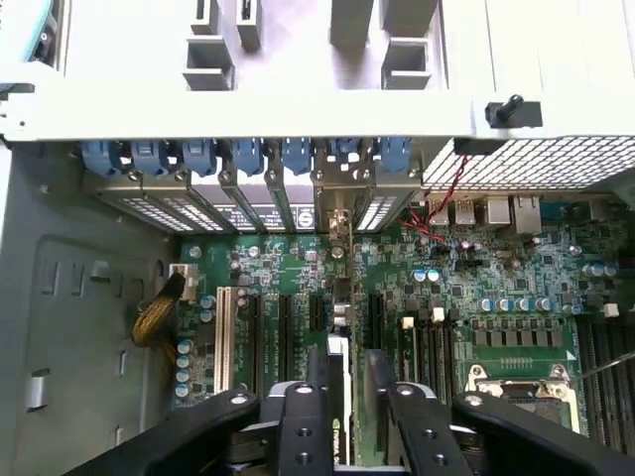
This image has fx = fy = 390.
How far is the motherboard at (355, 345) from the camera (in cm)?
26.6
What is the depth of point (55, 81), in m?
0.169
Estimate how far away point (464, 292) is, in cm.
27.1
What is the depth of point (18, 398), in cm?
13.6
